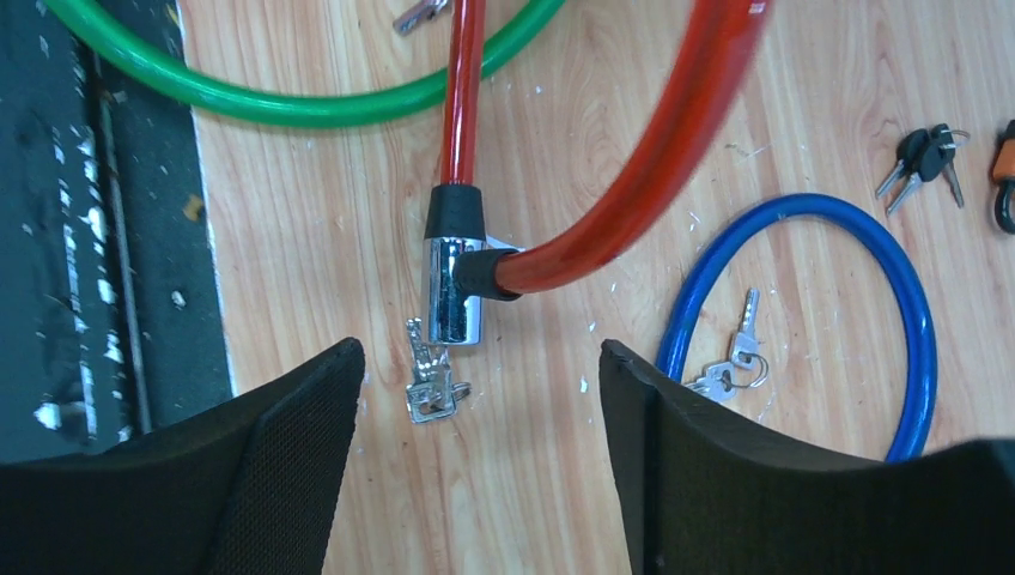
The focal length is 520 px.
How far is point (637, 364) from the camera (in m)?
0.12
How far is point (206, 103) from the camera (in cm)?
18.0
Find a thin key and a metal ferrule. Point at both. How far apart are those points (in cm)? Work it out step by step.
Thin key: pixel (915, 143), depth ≈ 30.2 cm
Metal ferrule: pixel (453, 320), depth ≈ 18.5 cm
Gap in the image plane ≈ 27.9 cm
Depth gap = 30.2 − 18.5 = 11.7 cm
Total distance = √(gap in the image plane² + depth gap²) = √(27.9² + 11.7²) = 30.3 cm
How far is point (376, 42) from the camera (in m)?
0.21
